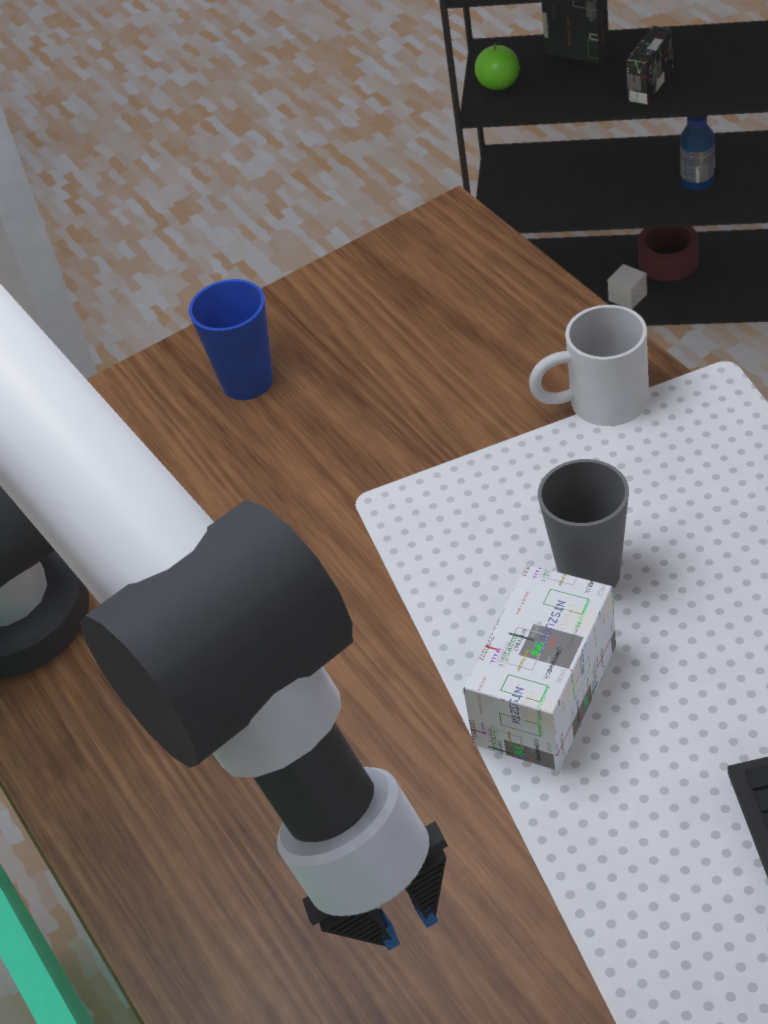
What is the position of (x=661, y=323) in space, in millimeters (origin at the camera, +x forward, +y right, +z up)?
(2737, 447, 304)

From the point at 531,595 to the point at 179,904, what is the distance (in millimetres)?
337

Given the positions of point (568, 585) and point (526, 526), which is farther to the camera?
point (526, 526)

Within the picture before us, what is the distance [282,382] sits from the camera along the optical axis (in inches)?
61.08

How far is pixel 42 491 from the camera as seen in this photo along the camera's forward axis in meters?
0.91

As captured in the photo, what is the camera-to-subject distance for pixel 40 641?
1.34m

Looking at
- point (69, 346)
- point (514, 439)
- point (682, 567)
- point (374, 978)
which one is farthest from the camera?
point (69, 346)

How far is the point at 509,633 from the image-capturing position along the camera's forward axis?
1230 millimetres

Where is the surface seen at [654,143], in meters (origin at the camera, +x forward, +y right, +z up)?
(2.723, 0.434, 0.591)

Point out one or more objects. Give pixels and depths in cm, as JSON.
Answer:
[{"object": "cup", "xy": [586, 503], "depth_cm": 132.7}]

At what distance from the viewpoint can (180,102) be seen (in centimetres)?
336.3

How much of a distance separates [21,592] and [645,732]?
0.50 metres

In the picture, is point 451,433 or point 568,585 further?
point 451,433

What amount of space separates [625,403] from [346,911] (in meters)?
0.63

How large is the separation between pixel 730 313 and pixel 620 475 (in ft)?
4.98

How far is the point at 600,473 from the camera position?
1.30 metres

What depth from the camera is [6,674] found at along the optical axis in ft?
4.45

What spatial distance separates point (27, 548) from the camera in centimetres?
130.3
